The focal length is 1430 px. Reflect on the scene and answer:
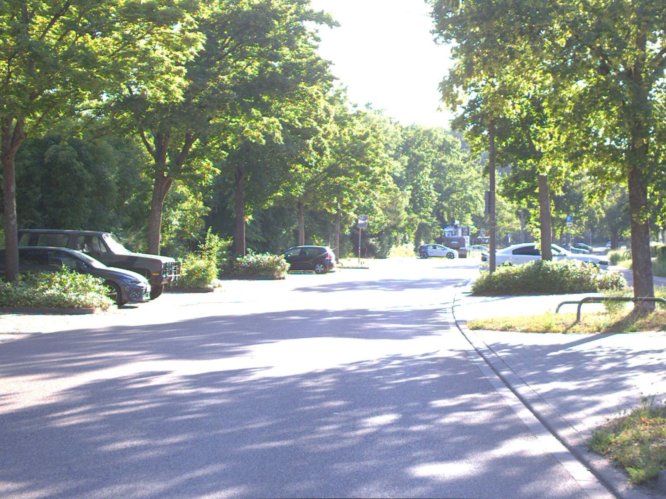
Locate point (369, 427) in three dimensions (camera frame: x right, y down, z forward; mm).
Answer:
(285, 1394, 11222)

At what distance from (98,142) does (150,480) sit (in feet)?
157

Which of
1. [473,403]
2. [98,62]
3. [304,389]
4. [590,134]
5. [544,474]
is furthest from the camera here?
[98,62]

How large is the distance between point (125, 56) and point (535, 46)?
11293 mm

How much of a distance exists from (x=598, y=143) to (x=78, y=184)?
33.3 m

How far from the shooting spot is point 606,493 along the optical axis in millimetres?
8597

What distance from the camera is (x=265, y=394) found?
531 inches

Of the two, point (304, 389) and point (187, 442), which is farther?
point (304, 389)

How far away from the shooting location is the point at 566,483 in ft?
28.8

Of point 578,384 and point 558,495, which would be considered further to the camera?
point 578,384

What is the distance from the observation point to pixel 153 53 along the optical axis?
30575mm

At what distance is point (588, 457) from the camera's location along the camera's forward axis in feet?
32.6

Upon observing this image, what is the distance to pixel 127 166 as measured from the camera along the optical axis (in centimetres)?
5747

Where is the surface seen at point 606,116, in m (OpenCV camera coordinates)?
(4.89, -2.36, 25.38)

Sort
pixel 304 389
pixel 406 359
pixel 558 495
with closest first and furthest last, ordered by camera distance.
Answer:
pixel 558 495, pixel 304 389, pixel 406 359

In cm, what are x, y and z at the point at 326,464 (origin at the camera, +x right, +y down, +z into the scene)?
(-5, 141, 939)

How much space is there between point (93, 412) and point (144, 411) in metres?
0.43

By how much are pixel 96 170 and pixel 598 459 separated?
46.1m

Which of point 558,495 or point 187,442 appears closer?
point 558,495

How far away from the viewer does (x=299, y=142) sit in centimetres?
6078

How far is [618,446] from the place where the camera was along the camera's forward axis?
10.0m

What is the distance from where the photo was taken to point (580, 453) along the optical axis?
10.1 metres

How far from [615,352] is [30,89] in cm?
1605
